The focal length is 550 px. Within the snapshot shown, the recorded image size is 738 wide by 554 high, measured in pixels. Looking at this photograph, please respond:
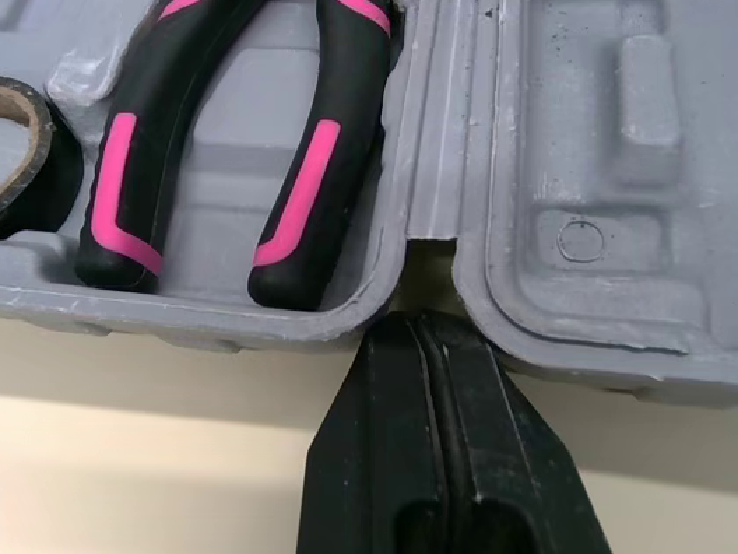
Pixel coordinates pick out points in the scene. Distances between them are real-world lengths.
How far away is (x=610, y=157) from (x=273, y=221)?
5.8 cm

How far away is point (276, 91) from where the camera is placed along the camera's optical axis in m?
0.109

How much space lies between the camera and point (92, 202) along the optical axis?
0.094 metres

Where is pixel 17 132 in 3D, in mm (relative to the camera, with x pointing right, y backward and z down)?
(-74, -114, -30)

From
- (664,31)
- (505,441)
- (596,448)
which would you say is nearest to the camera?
(505,441)

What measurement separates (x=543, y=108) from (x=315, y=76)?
45 millimetres

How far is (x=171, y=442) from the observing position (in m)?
0.093

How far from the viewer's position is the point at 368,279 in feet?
0.265

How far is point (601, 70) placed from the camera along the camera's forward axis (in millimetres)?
100

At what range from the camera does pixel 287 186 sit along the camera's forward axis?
0.089 meters

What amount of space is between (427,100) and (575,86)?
0.093 ft

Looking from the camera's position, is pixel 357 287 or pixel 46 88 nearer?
pixel 357 287

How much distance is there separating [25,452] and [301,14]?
10.2 cm

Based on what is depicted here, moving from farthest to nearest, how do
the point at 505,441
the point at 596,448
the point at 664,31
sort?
1. the point at 664,31
2. the point at 596,448
3. the point at 505,441

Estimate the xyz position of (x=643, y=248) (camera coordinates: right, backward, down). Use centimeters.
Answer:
(4.4, -8.8, -0.5)

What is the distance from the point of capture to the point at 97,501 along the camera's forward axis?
9.1 cm

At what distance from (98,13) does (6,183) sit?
4.4 centimetres

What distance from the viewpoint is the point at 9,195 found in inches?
3.96

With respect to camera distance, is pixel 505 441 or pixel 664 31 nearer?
pixel 505 441

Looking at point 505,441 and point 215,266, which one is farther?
point 215,266

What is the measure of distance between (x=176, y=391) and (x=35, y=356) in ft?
0.098

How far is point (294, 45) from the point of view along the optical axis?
0.375 ft

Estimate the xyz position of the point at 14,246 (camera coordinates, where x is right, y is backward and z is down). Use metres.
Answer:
(-0.063, -0.096, -0.005)
